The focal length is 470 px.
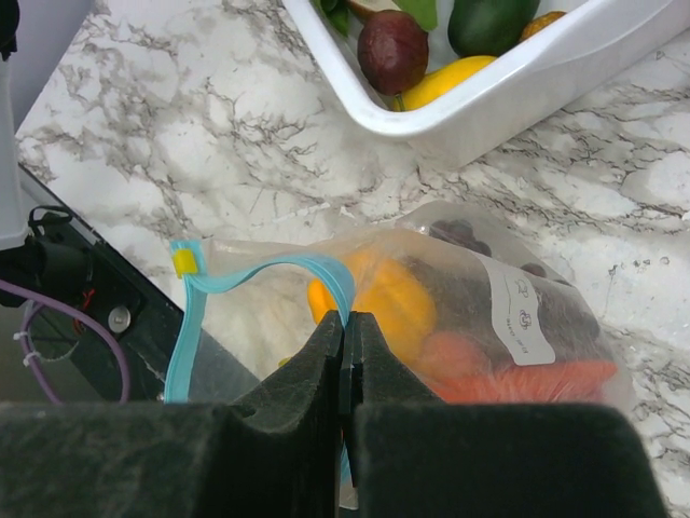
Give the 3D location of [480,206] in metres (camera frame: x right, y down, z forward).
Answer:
(0.115, -0.044, 0.390)

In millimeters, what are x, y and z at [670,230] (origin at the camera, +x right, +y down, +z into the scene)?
(242, -21, 332)

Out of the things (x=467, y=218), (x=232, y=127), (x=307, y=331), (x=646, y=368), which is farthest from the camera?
(x=232, y=127)

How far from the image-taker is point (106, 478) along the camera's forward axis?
0.103 ft

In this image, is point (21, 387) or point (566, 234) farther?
point (21, 387)

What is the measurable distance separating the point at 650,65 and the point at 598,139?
0.071 m

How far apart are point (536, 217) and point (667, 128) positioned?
118mm

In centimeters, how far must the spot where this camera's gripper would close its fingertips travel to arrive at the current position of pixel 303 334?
29.1

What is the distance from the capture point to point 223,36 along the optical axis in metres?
0.537

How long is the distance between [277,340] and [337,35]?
0.932 feet

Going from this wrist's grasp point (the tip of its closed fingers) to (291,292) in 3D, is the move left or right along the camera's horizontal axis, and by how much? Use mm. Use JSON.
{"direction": "left", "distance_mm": 51}

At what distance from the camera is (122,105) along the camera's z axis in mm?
580

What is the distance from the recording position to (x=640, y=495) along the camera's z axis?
0.095 ft

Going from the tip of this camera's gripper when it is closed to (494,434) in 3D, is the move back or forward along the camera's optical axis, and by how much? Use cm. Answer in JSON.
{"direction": "back", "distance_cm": 11.7}

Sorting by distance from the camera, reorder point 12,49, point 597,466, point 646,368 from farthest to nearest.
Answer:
point 646,368 → point 12,49 → point 597,466

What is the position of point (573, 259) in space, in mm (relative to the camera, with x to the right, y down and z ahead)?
(178, 0, 354)

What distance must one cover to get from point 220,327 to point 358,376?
15.70 inches

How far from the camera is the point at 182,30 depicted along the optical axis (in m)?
0.564

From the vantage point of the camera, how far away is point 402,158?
425mm

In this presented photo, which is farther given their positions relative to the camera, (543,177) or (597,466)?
(543,177)

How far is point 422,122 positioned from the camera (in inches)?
10.43

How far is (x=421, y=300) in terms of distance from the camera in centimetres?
30.3

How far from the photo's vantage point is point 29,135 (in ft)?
2.094

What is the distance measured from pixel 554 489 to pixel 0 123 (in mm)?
421

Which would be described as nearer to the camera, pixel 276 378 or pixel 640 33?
pixel 276 378

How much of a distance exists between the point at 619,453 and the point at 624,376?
0.347 metres

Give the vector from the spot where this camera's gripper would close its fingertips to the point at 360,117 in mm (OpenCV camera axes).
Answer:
(8, -104, 130)
